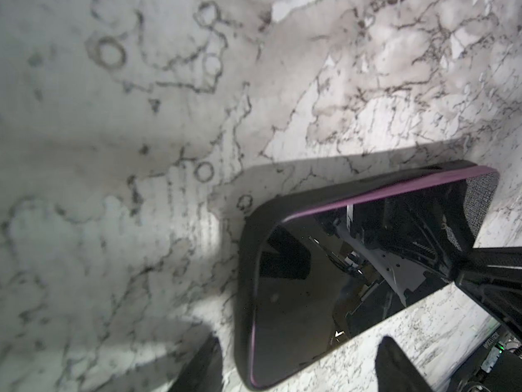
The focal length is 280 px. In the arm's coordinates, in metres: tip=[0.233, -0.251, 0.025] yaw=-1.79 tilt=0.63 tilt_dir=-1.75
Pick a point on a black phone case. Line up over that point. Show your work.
Black phone case: at (248, 241)
Where the gripper would land: (280, 337)
Error right in the picture ≈ -0.006 m
Error up in the picture ≈ 0.038 m
Picture right, in the arm's axes = (cos(yaw), sin(yaw)) = (cos(-1.79), sin(-1.79)) = (-0.217, -0.976)
Picture up, in the arm's axes = (-sin(yaw), cos(yaw)) = (0.976, -0.217)
Move = error right · picture right + error up · picture up = -0.006 · (-0.217, -0.976) + 0.038 · (0.976, -0.217) = (0.038, -0.002) m
Target = tip + move = (0.233, -0.251) + (0.038, -0.002) = (0.271, -0.253) m
Length of the move = √(0.038² + (-0.002)²) = 0.038 m
Lined up before moving (within 0.02 m)? 0.038 ≥ 0.02, so no
